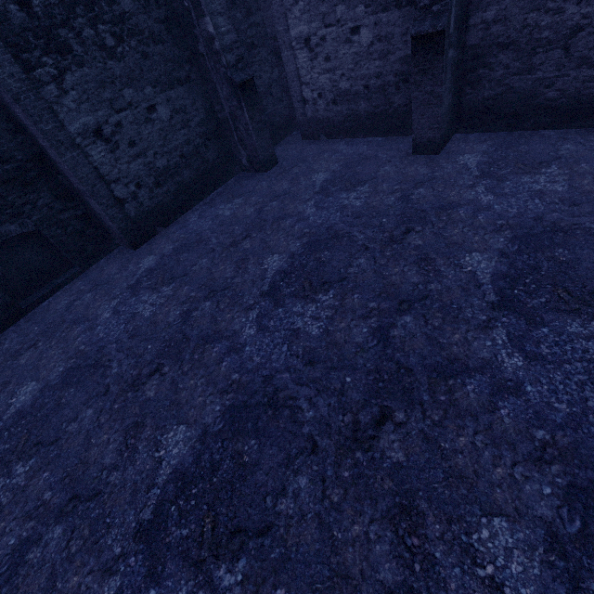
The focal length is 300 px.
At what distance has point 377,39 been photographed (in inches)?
269

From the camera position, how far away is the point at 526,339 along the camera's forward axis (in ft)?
10.9

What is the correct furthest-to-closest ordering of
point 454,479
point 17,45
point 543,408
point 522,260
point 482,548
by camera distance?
1. point 17,45
2. point 522,260
3. point 543,408
4. point 454,479
5. point 482,548

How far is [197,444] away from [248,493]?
2.91 feet

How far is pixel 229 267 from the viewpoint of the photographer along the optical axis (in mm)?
5867

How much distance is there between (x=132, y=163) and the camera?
6941 mm

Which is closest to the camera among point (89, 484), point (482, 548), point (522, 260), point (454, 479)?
point (482, 548)

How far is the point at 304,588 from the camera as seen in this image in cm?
240

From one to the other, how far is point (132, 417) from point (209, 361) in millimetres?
1212

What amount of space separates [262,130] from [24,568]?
30.2ft

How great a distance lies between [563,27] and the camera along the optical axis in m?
5.20

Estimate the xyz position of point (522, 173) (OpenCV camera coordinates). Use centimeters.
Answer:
(415, -227, 545)

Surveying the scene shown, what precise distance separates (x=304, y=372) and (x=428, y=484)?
5.61 ft

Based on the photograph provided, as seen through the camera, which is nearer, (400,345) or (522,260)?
(400,345)

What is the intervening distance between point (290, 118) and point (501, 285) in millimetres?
9476

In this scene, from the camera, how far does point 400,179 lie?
21.2 ft

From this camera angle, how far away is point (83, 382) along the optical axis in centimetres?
473

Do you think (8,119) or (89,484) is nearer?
(89,484)

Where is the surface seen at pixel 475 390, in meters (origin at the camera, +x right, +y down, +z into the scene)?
(1.86, 0.97, 3.10)

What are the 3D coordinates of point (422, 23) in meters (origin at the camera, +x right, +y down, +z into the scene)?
(2.27, -4.94, 5.37)

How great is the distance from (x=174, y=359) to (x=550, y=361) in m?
4.77

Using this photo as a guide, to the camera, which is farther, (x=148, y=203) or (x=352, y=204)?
(x=148, y=203)

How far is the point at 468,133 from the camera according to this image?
23.3 feet
